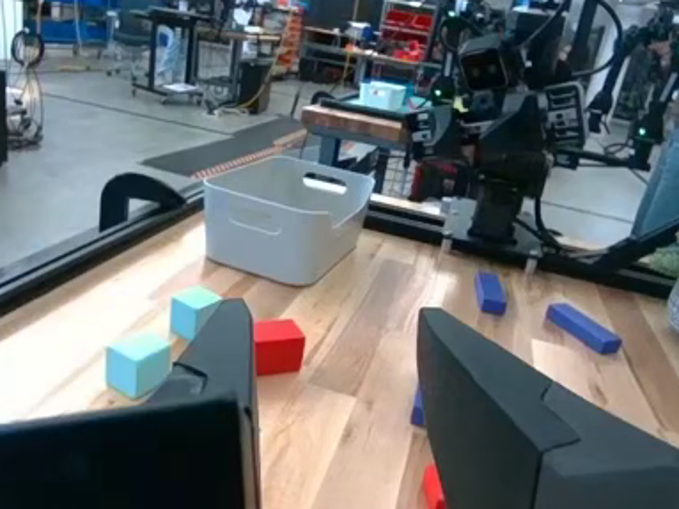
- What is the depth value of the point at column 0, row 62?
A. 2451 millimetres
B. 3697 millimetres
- B
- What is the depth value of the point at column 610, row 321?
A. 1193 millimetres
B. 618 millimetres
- B
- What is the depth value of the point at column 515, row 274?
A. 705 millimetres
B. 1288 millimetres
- A
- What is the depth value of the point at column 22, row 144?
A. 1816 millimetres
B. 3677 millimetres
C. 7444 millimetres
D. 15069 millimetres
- B
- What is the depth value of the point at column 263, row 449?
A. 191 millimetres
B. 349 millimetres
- B
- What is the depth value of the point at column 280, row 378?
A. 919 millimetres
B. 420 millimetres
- B
